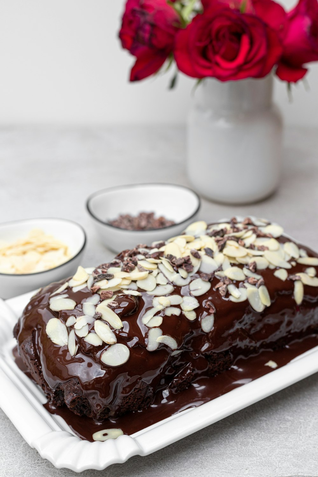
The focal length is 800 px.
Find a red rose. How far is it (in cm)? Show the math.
Location: (228, 44)
Edge pixels: (174, 48), (279, 39)
Apparent size = sqrt((279 - 174)^2 + (48 - 39)^2) = 105 px
Physical size: about 8.8 cm
Distance = focal length * physical size / apparent size = 800 * 8.8 / 105 = 67.0 cm
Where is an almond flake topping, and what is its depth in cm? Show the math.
Location: (107, 434)
Edge pixels: (92, 437), (122, 432)
Apparent size = sqrt((122 - 92)^2 + (437 - 432)^2) = 30 px
Physical size: about 2.0 cm
Distance = focal length * physical size / apparent size = 800 * 2.0 / 30 = 53.3 cm
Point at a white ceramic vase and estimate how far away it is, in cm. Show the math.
Location: (234, 140)
Edge pixels: (233, 203), (234, 81)
Apparent size = sqrt((234 - 233)^2 + (203 - 81)^2) = 122 px
Physical size: about 11.5 cm
Distance = focal length * physical size / apparent size = 800 * 11.5 / 122 = 75.4 cm
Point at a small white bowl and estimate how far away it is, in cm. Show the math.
Location: (140, 203)
Edge pixels: (91, 218), (199, 203)
Apparent size = sqrt((199 - 91)^2 + (218 - 203)^2) = 109 px
Physical size: about 10.1 cm
Distance = focal length * physical size / apparent size = 800 * 10.1 / 109 = 74.1 cm
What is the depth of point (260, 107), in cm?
73.7
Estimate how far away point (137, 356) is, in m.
0.523
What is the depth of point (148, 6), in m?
0.690
